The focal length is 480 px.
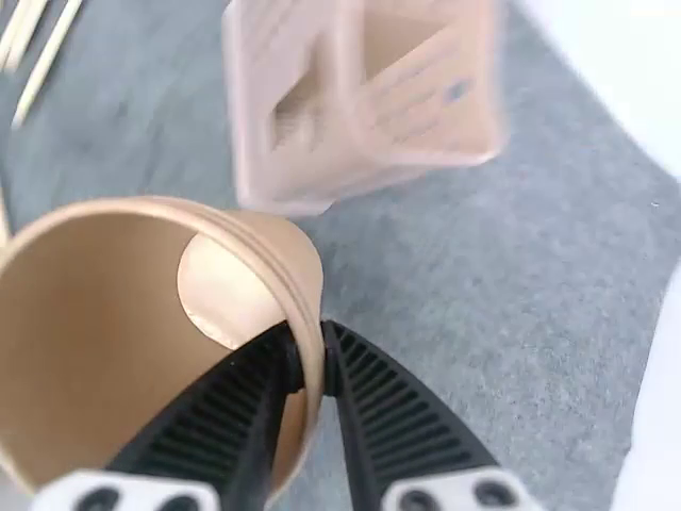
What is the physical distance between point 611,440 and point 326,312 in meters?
0.337

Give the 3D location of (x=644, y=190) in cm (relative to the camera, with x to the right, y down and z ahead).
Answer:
(31.9, -7.2, 52.5)

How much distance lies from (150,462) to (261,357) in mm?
38

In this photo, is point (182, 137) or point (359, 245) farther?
point (359, 245)

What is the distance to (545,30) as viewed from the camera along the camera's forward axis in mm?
458

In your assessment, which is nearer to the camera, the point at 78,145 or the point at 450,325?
the point at 78,145

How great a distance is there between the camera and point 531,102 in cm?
44.4

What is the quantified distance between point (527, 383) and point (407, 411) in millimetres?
364

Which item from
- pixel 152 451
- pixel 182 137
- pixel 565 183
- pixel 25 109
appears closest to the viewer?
pixel 152 451

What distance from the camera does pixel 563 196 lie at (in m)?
0.460

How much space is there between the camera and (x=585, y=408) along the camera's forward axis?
45.8cm

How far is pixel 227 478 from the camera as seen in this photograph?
8.1 centimetres

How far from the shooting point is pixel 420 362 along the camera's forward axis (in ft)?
1.217

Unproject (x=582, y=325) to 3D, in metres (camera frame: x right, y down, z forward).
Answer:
(0.222, 0.066, 0.463)

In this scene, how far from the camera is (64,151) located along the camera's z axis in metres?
0.262

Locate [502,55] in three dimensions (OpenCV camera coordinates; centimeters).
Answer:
(13.5, -17.8, 42.8)

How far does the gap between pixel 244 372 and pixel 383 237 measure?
0.850ft

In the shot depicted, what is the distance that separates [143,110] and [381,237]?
178 millimetres

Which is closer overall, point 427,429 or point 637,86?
point 427,429

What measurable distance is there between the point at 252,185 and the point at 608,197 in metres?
0.375

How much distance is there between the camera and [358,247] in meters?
0.349

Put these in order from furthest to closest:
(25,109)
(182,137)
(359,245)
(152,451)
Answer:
(359,245) > (182,137) > (25,109) > (152,451)

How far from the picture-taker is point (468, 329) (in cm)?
39.5
